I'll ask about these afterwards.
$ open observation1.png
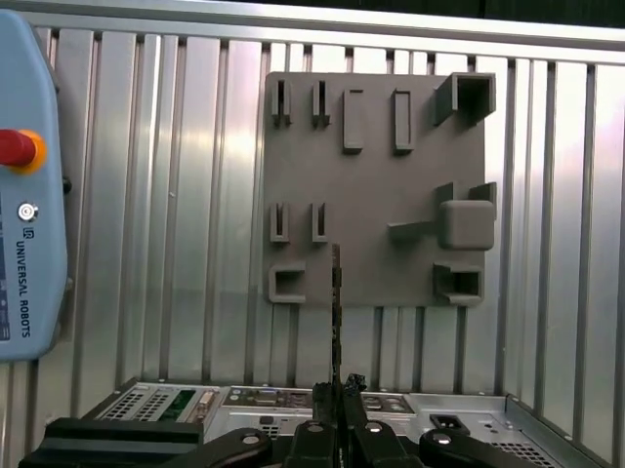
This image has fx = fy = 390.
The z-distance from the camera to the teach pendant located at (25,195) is 0.314 meters.
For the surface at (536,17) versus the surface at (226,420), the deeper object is the surface at (536,17).
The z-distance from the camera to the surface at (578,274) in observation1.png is 0.370 meters.
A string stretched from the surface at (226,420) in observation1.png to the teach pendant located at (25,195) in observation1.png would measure 0.244 meters.
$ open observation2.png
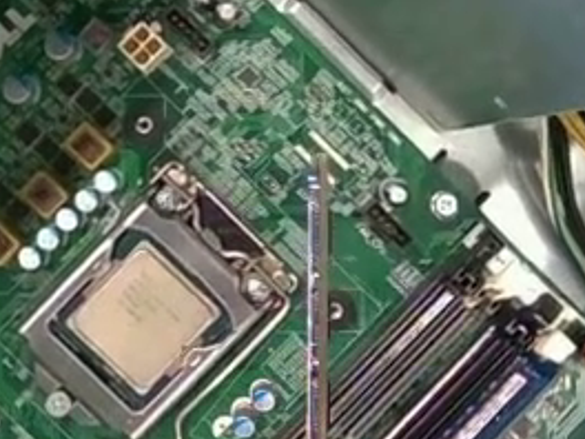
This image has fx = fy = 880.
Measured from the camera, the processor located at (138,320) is 0.244 meters away.
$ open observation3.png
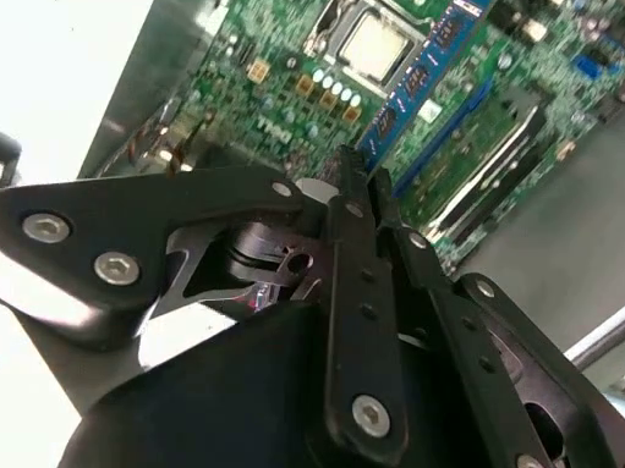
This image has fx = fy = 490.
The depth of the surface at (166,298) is 0.100 meters.
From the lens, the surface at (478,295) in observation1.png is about 0.324 meters away.
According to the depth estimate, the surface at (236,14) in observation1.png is 0.361 meters from the camera.
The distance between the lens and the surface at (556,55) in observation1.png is 0.373 meters.
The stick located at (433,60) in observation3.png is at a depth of 0.147 meters.
